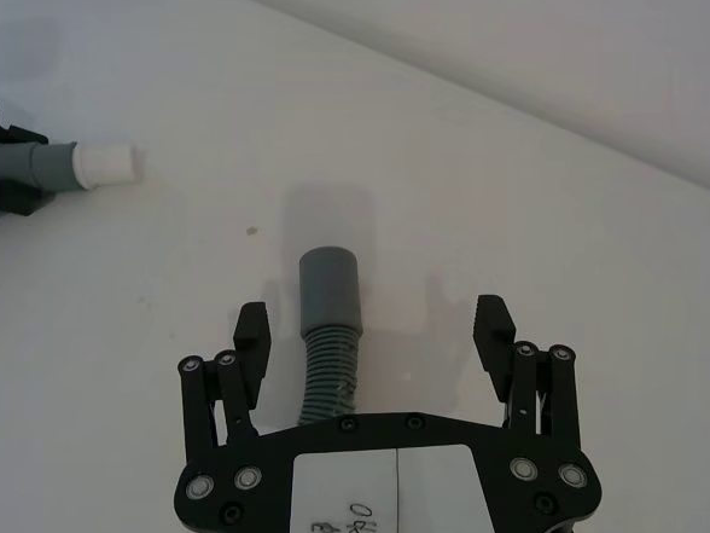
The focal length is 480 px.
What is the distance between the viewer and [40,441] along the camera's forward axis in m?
0.19

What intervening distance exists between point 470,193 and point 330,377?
14.1 cm

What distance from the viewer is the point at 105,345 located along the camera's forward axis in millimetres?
208

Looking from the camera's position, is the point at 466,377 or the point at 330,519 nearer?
the point at 330,519

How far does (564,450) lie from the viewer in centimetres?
11.1

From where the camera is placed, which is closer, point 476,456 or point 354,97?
point 476,456

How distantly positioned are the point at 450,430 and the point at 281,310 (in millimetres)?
129

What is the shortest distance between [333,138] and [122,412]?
7.11 inches

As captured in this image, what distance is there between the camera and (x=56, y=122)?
0.919ft

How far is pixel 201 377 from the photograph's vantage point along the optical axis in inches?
5.67

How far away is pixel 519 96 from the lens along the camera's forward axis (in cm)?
32.6

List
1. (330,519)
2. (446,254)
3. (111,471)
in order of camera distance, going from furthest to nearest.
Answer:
(446,254) > (111,471) > (330,519)

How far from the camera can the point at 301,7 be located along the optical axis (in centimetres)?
34.7

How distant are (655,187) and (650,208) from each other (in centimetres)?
1.8

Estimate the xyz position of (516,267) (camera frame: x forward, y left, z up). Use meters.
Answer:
(0.260, -0.088, -0.001)

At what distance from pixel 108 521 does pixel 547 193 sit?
10.69 inches

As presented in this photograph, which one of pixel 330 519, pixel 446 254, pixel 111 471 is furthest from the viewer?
pixel 446 254

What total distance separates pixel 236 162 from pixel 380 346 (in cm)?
13.0

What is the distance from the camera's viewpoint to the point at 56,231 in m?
0.24

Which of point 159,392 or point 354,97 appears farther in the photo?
point 354,97

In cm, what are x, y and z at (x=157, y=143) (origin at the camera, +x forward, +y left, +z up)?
(27.2, 11.4, 7.1)

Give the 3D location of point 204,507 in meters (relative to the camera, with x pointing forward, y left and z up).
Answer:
(0.100, 0.032, -0.051)

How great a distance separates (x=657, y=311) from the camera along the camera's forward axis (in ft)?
0.85
